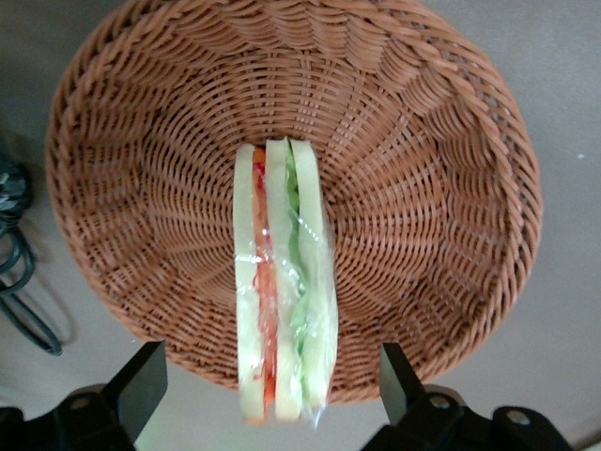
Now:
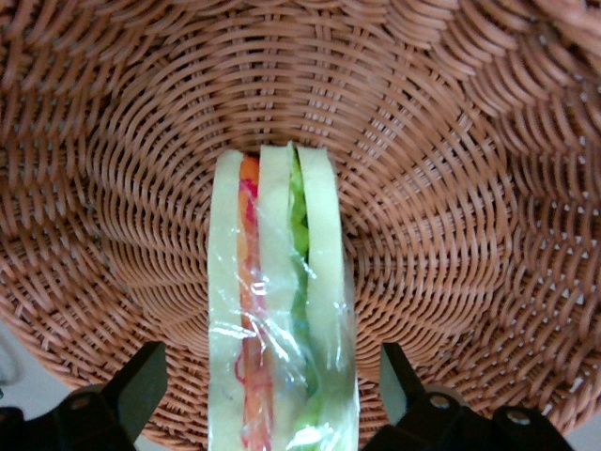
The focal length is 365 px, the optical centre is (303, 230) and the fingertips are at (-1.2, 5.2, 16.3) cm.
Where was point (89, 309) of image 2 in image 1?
[140, 268]
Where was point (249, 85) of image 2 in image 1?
[257, 99]
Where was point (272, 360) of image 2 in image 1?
[276, 277]
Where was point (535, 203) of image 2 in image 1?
[456, 174]
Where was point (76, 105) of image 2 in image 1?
[138, 117]
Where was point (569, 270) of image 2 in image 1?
[478, 219]
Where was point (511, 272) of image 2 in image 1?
[448, 228]
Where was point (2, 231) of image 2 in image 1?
[86, 206]
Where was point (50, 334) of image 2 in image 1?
[114, 284]
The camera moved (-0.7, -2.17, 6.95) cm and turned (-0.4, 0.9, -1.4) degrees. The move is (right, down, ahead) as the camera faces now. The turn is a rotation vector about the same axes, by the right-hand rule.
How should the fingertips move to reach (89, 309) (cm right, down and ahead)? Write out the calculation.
Same point in image 1: (140, 268)
Lens distortion: small
With the camera's turn undone = (140, 268) rotated by (0.4, -0.9, 1.4) degrees = (132, 262)
Disparity in y = 262 - 309 = -47 px
Pixels from centre = 262 - 230 = 32 px
Depth = (focal length * move down - pixels from centre * move ahead) / disparity = (365 * (-2.17) - 32 * 6.95) / (-47) = (-792.05 - 222.4) / (-47) = -1014.45 / (-47) = 21.6 cm
Right of the camera = (x - centre x) * depth / focal length = (89 - 303) * 21.6 / 365 = -12.7 cm
Down from the camera = (y - centre y) * depth / focal length = (309 - 230) * 21.6 / 365 = 4.7 cm
Offset = (right, down, depth) - fingertips = (-12.7, 4.7, 21.6) - (-1.2, 5.2, 16.3) = (-11.5, -0.5, 5.3) cm
Between the fingers? no
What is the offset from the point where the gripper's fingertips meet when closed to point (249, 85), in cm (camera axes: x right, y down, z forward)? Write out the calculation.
Same point in image 1: (257, 99)
Lens distortion: small
With the camera's turn undone = (257, 99) rotated by (0.4, -0.9, 1.4) degrees = (254, 95)
Disparity in y = 95 - 85 = 10 px
Pixels from centre = 95 - 230 = -135 px
Depth = (focal length * move down - pixels from centre * move ahead) / disparity = (365 * (-2.17) - (-135) * 6.95) / 10 = (-792.05 - (-938.25)) / 10 = 146.2 / 10 = 14.6 cm
Right of the camera = (x - centre x) * depth / focal length = (249 - 303) * 14.6 / 365 = -2.2 cm
Down from the camera = (y - centre y) * depth / focal length = (85 - 230) * 14.6 / 365 = -5.8 cm
Offset = (right, down, depth) - fingertips = (-2.2, -5.8, 14.6) - (-1.2, 5.2, 16.3) = (-1.0, -11.0, -1.7) cm
Between the fingers? no
